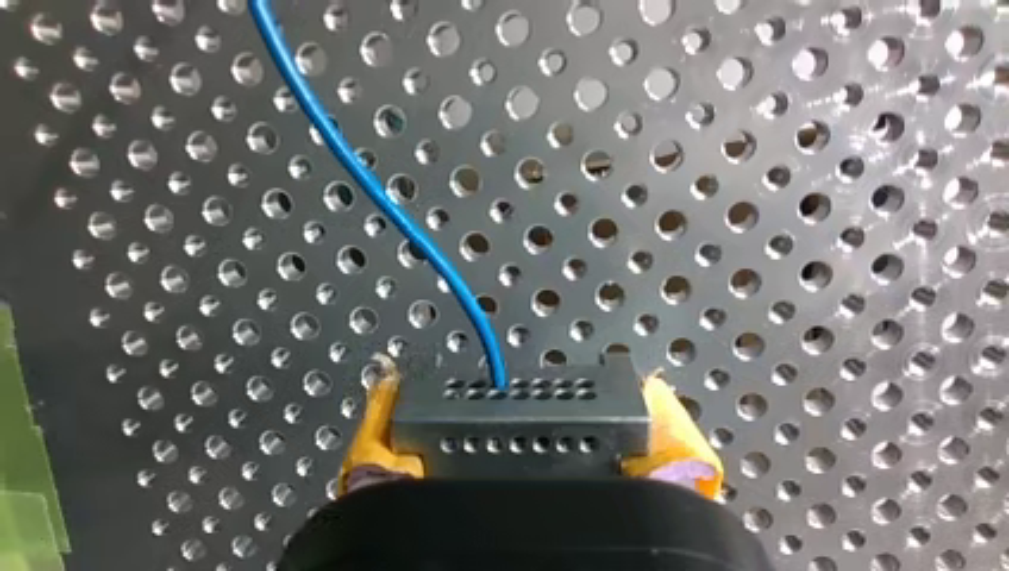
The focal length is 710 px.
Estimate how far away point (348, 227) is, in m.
0.225
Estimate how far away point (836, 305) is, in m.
0.216
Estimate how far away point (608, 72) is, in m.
0.204
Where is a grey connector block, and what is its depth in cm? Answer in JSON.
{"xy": [555, 427], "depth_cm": 12.0}
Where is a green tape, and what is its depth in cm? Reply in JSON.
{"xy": [32, 526], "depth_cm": 26.9}
